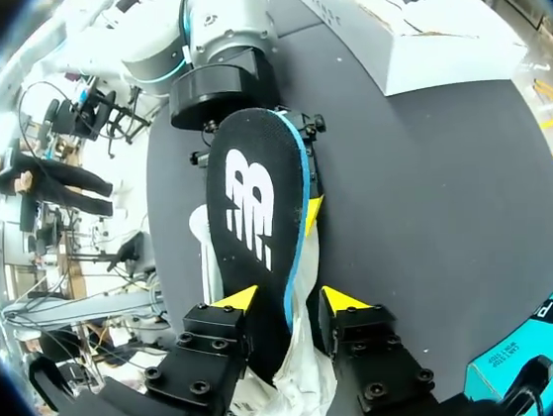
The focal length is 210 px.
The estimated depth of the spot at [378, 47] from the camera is 15 cm.
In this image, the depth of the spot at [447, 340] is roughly 14 cm.
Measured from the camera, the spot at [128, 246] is 85 cm away.
